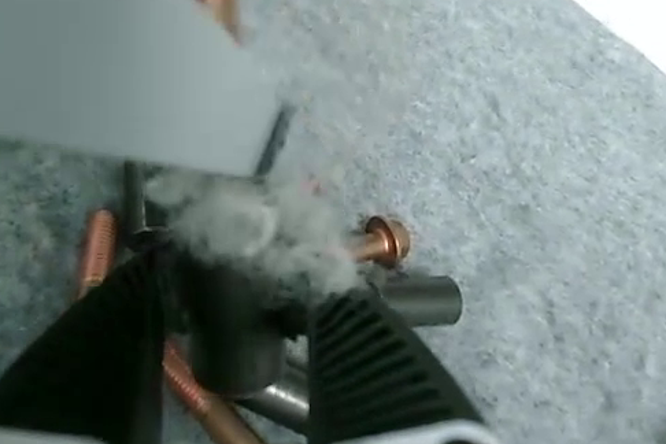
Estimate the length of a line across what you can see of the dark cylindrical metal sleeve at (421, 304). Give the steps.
Actual size ≈ 1.6 cm
Endpoints: (421, 277), (421, 325)
Apparent size = 325 - 277 = 48 px
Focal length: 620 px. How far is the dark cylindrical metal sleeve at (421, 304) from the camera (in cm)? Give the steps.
Depth = focal length · actual size / apparent size = 620 · 1.6 / 48 = 20.7 cm
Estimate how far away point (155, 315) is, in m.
0.105
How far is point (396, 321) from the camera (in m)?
0.099
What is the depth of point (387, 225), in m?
0.226
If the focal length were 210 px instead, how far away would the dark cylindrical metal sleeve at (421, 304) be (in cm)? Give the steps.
Depth = focal length · actual size / apparent size = 210 · 1.6 / 48 = 7.0 cm
